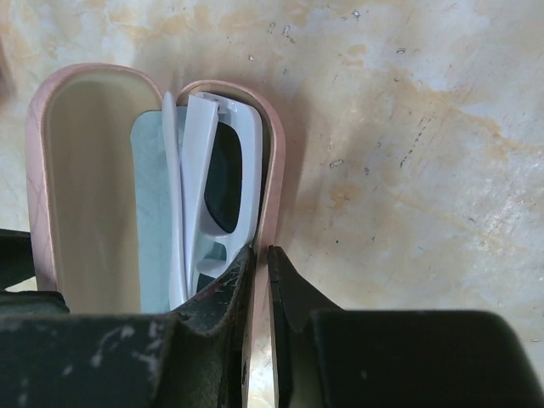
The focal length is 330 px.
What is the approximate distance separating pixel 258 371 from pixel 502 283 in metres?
0.140

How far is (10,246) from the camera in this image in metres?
0.130

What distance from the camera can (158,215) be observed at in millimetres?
148

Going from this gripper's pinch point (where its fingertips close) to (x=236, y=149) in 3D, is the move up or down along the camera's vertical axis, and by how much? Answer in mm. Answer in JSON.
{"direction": "up", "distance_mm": 43}

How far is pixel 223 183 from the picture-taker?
14.0 cm

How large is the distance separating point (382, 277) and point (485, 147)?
0.224ft

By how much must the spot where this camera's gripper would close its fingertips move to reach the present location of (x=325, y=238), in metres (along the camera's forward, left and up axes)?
(0.009, -0.029, 0.005)

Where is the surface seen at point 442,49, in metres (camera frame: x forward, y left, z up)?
(0.118, -0.061, 0.056)

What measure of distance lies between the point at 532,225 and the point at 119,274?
0.563 ft

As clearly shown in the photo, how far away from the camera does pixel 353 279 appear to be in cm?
15.8

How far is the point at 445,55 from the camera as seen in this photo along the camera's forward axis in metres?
0.118

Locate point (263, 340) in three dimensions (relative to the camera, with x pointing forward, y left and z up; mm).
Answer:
(192, 5, -77)

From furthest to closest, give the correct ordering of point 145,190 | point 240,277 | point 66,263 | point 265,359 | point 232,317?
1. point 265,359
2. point 145,190
3. point 66,263
4. point 240,277
5. point 232,317

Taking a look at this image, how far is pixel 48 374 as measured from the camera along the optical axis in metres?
0.030

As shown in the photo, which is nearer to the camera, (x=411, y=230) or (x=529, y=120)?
(x=529, y=120)

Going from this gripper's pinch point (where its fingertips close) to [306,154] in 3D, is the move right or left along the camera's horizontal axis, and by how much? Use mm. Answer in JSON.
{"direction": "right", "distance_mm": 19}

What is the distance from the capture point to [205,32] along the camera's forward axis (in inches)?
5.94

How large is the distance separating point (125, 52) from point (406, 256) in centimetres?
17.1

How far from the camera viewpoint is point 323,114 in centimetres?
14.1

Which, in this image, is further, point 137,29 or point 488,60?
point 137,29

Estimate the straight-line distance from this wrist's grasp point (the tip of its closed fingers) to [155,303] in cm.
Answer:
6.1

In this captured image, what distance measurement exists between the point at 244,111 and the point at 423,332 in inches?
3.99

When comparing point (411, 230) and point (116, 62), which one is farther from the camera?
point (116, 62)

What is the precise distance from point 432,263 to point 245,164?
0.090 metres

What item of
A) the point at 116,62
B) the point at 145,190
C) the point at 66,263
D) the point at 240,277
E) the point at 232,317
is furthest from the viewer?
the point at 116,62

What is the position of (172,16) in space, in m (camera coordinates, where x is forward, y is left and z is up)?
(0.155, 0.046, 0.089)

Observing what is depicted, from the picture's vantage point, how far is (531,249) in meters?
0.126
